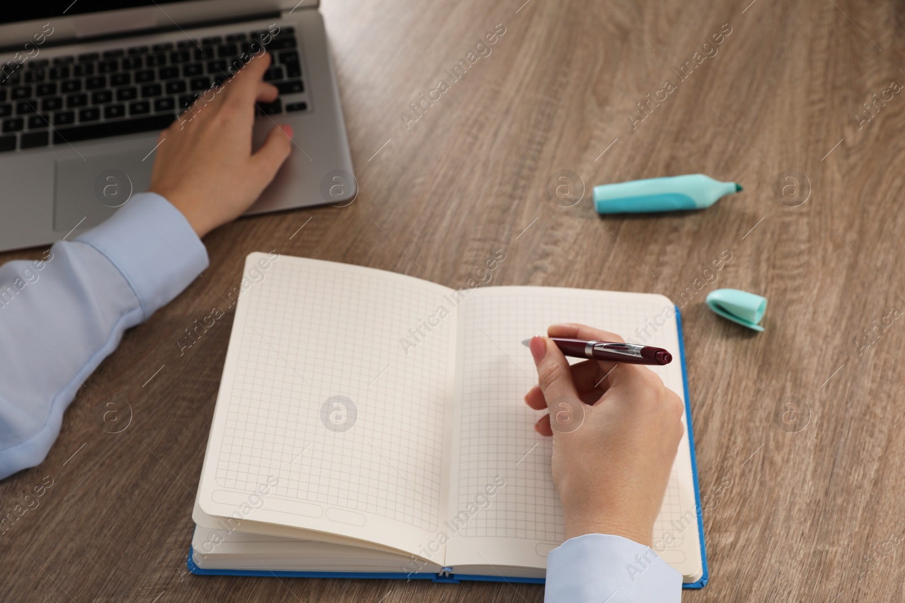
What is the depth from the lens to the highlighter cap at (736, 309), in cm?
82.8
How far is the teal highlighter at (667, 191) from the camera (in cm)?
91.2
